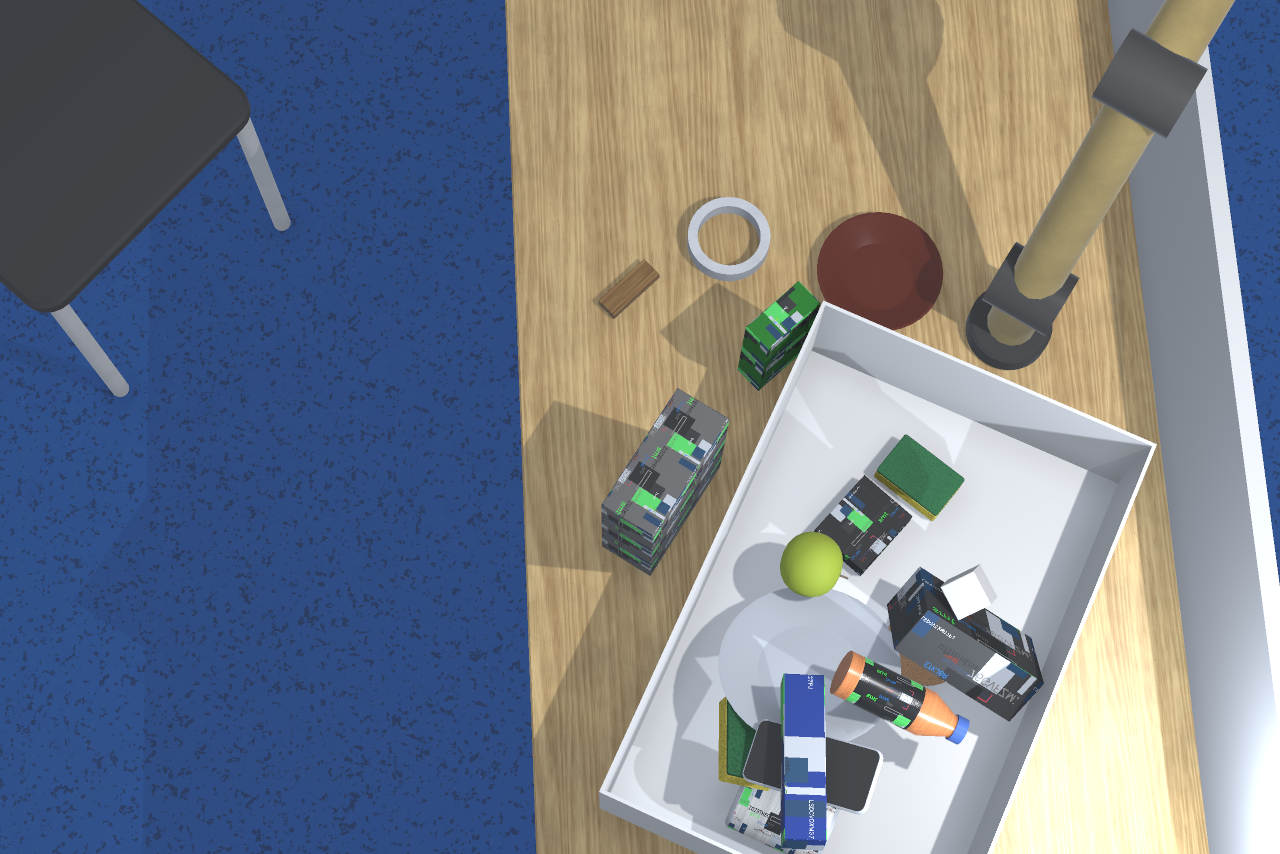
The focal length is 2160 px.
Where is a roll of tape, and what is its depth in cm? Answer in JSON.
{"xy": [739, 210], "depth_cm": 260.9}
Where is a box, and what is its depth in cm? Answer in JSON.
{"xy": [777, 335], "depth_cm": 241.3}
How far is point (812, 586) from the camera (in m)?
2.39
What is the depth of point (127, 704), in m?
3.35
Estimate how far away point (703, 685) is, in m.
2.46
